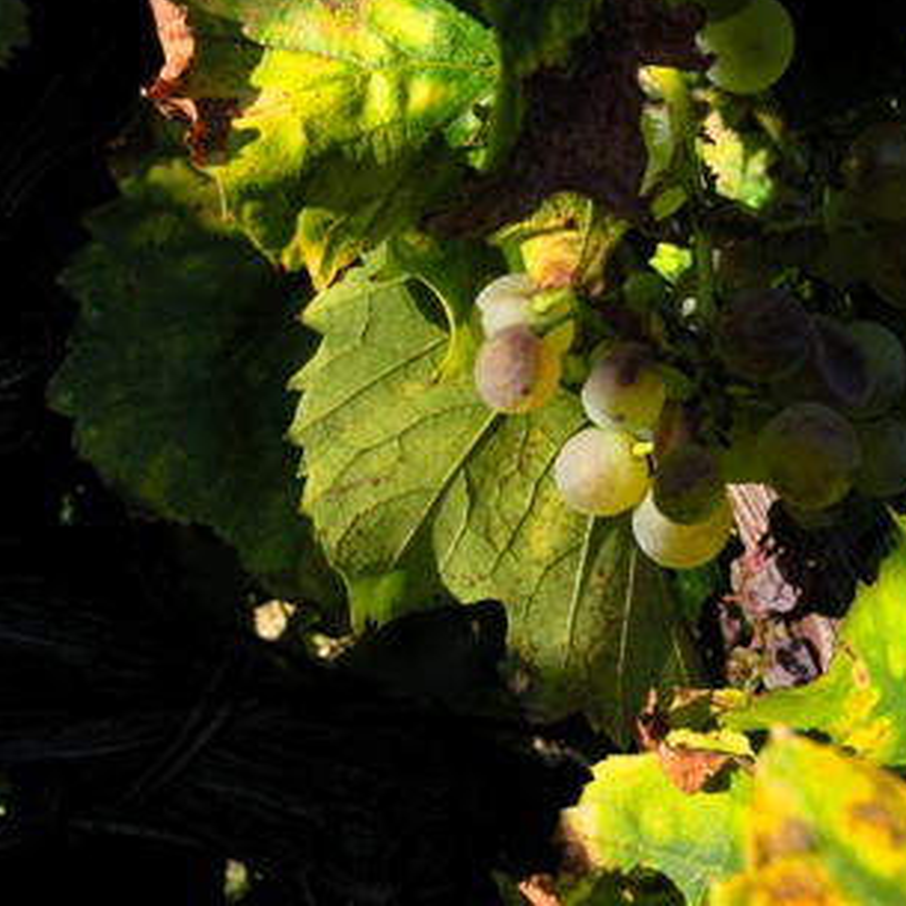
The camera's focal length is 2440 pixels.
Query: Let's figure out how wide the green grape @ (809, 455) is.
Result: It's about 16 millimeters across.
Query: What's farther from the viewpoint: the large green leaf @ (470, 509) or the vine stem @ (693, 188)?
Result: the large green leaf
